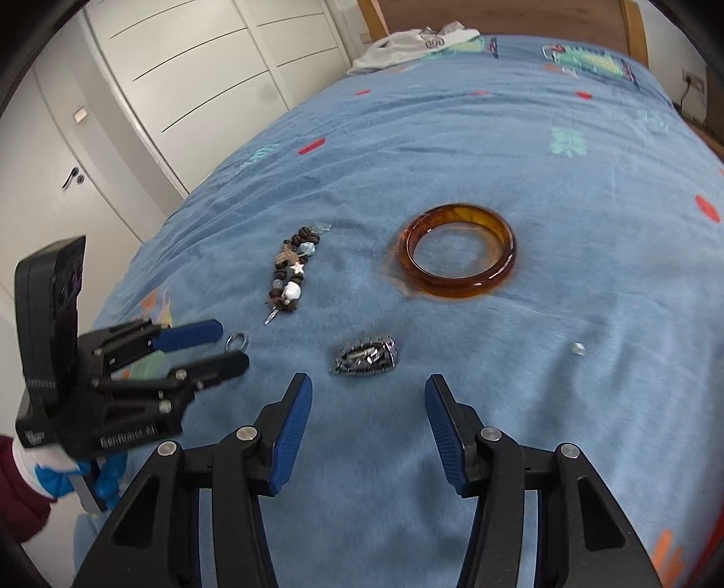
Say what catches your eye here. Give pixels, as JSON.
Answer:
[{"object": "tiny clear bead", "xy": [577, 347]}, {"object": "bangle", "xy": [457, 256]}]

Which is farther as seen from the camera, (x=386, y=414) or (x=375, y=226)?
(x=375, y=226)

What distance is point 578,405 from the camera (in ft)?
0.31

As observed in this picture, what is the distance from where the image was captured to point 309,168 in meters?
0.31

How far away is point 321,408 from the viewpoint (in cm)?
14.6

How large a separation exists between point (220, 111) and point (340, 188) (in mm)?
1145

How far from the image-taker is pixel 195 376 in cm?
13.9

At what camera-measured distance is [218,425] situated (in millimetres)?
161

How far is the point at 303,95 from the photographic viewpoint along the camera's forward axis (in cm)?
118.3

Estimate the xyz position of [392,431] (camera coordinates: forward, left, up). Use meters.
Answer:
(0.125, -0.012, -0.059)

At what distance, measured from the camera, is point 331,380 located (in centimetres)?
15.5

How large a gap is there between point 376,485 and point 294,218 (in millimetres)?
235

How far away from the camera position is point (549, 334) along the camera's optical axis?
0.12 meters

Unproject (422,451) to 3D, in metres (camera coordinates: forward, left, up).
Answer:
(0.114, -0.025, -0.065)

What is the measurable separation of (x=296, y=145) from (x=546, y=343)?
456 millimetres

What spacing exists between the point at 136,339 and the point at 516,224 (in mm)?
280

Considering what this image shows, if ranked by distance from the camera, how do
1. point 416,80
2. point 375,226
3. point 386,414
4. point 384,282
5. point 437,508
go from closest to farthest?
point 437,508
point 386,414
point 384,282
point 375,226
point 416,80
